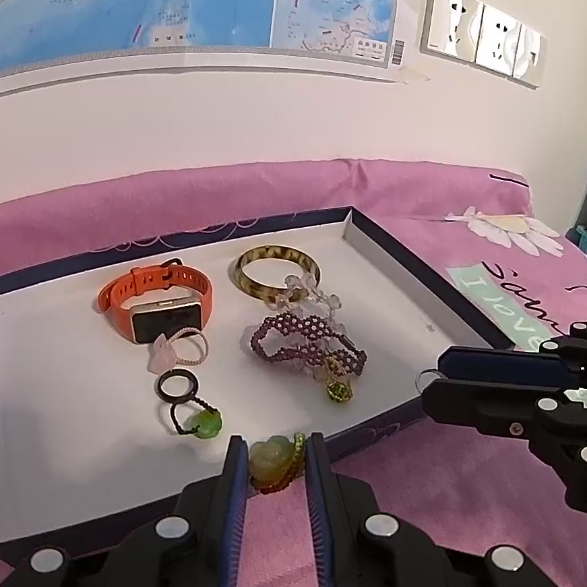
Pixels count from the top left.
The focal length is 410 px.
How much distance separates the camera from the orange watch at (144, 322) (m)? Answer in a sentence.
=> Relative to the camera, the orange watch at (144, 322) sits at a depth of 0.23 meters.
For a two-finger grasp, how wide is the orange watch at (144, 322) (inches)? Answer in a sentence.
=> The physical width of the orange watch at (144, 322) comes out to 3 inches.
